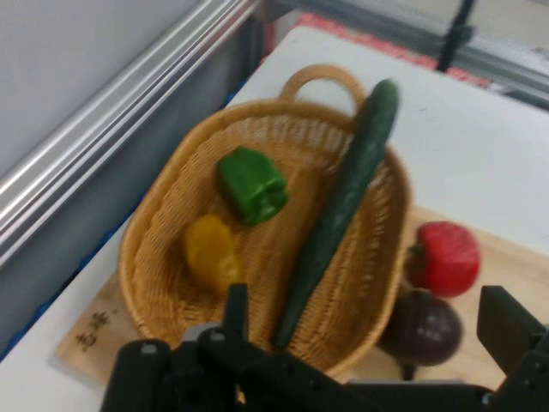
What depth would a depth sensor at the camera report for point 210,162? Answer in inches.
24.3 in.

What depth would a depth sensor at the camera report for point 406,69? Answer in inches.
32.1 in.

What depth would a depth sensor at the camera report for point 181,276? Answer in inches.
21.6 in.

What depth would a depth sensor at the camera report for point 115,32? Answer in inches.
28.0 in.

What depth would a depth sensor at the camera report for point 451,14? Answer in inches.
39.1 in.

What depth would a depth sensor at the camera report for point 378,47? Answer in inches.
41.3 in.

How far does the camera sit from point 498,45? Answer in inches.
37.3 in.

